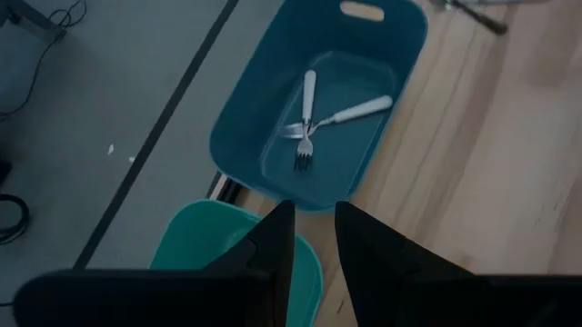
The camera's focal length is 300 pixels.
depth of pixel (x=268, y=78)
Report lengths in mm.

405 mm

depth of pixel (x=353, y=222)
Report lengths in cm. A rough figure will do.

9 cm

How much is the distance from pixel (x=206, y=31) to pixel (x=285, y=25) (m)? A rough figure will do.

1.56 m

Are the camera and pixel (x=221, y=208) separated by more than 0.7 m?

Nope

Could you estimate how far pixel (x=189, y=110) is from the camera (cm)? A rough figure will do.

160 cm

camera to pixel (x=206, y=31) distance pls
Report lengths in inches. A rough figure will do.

68 in

